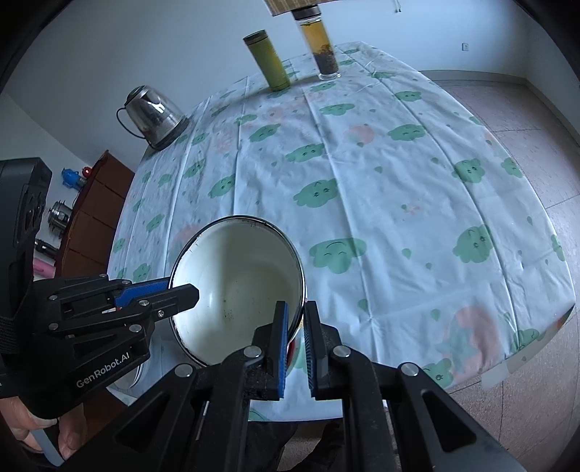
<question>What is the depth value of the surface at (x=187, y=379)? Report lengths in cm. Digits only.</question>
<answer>6.2</answer>
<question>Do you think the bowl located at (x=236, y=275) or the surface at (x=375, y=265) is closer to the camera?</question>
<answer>bowl located at (x=236, y=275)</answer>
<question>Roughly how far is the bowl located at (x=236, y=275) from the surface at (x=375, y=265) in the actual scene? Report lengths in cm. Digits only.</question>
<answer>15.4</answer>
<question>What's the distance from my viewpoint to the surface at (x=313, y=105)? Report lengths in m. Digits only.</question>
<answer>0.402</answer>
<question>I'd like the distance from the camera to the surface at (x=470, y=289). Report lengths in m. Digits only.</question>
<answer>0.188</answer>
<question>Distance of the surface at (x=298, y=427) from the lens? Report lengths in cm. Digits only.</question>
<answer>80.3</answer>
